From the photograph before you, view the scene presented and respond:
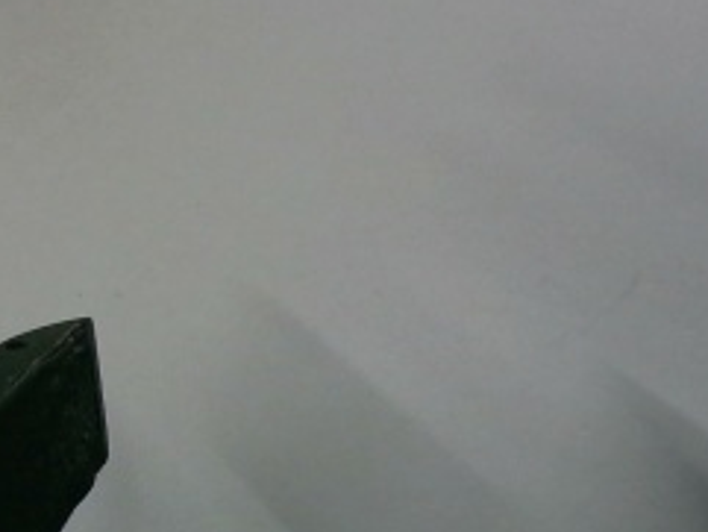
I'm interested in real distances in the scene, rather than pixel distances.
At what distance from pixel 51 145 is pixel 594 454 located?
0.481 ft

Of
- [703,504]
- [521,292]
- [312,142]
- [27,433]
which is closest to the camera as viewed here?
[27,433]

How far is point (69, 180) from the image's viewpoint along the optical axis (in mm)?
158

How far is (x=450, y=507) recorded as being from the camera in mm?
109

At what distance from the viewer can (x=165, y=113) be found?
16.5 cm

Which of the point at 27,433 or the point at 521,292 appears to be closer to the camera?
the point at 27,433

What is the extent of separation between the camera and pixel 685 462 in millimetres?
107

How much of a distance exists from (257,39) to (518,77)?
0.070 metres

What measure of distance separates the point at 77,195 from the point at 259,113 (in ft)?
0.160

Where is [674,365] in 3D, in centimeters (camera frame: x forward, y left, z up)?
(11.5, -5.8, -1.8)

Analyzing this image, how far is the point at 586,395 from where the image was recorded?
0.377 feet

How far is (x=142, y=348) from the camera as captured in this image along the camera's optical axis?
0.132 m

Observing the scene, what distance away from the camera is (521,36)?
6.34 inches

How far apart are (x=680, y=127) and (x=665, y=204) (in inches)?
0.83

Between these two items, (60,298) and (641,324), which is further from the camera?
(60,298)

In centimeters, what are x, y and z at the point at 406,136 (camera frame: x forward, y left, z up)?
(15.0, -1.2, 3.0)

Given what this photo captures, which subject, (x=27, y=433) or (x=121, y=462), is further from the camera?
(x=121, y=462)

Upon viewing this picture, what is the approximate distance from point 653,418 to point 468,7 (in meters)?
0.113

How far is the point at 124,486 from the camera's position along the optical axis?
11.8cm

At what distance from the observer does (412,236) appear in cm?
13.7

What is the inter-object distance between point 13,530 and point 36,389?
0.015m

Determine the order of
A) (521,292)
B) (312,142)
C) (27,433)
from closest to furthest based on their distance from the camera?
(27,433) < (521,292) < (312,142)

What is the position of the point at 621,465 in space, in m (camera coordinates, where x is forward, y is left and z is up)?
(0.108, -0.046, -0.034)
